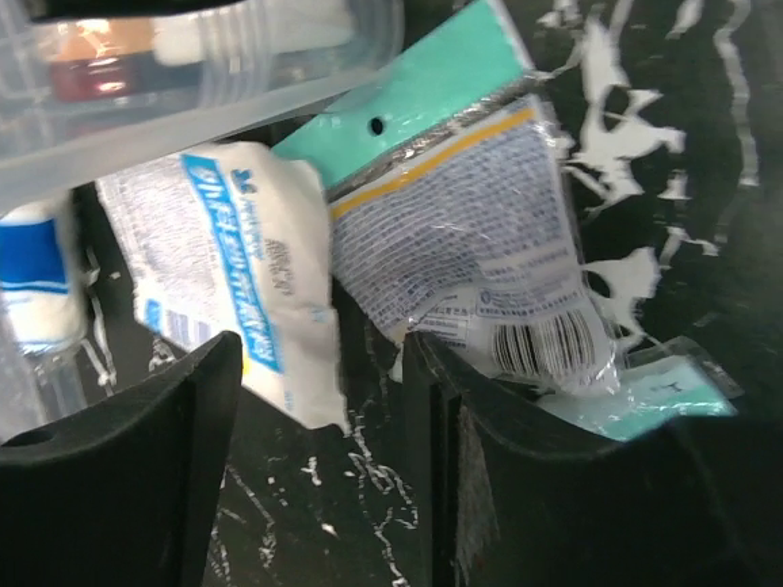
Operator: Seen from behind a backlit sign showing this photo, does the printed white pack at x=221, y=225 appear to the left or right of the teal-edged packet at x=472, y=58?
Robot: Right.
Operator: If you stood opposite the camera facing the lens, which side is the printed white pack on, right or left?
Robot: Right.
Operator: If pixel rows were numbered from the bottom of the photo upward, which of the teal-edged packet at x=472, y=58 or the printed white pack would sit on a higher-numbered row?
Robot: The teal-edged packet.
